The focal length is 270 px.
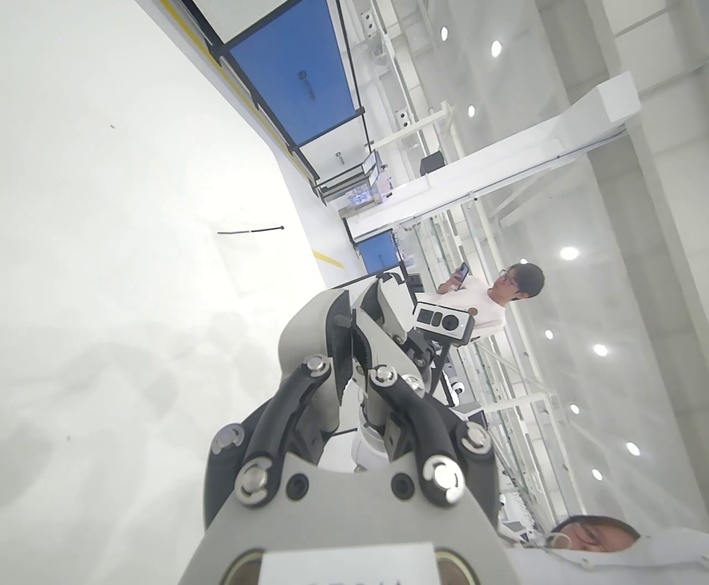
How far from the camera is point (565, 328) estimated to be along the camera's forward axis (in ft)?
11.46

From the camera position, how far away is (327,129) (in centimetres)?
281.2

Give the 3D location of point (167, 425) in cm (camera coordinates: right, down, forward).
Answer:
(-12.4, 7.9, 16.8)

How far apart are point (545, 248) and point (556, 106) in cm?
164.0

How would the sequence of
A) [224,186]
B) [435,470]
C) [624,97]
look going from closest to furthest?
[435,470]
[224,186]
[624,97]

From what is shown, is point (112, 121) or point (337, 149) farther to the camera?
point (337, 149)

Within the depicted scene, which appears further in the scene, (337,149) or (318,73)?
(337,149)

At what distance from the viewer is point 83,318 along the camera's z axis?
0.471ft

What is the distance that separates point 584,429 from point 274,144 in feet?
18.49

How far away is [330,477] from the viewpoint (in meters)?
0.06

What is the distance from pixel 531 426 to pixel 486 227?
344.6 centimetres

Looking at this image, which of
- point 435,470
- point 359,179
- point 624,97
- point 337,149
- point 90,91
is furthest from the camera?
point 359,179

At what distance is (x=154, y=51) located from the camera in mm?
281

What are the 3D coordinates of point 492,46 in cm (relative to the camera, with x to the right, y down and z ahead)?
(169.3, -313.2, 288.3)

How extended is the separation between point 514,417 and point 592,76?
15.109 ft

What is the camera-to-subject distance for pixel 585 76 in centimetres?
213.3

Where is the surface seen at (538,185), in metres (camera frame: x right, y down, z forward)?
(2.425, -1.584, 3.191)

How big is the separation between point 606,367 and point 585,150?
8.373 ft

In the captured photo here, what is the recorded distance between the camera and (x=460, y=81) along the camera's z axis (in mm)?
3523

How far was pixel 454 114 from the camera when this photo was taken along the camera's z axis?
3.83 m

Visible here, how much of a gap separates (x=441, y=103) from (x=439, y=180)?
1675 millimetres

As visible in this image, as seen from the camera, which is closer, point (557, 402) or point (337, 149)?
point (337, 149)

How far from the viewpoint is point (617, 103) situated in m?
1.84
